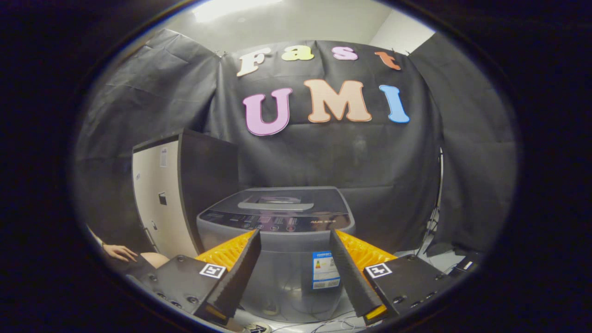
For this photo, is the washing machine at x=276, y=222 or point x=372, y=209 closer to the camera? washing machine at x=276, y=222
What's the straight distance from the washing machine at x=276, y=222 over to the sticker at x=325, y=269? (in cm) 15.5
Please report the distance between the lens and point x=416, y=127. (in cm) 64.3
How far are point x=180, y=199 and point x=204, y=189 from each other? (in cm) 9.2
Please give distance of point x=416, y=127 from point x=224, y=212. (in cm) 100.3
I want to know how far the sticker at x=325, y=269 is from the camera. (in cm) 24.1
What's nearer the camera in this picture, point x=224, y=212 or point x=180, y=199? point x=180, y=199
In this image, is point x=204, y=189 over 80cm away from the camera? No
